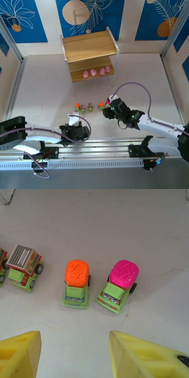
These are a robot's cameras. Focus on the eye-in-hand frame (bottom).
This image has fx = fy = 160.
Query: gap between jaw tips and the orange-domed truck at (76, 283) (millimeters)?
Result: ~75 mm
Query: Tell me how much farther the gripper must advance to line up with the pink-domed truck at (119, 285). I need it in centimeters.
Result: ~6.8 cm
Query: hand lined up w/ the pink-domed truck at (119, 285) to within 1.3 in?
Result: no
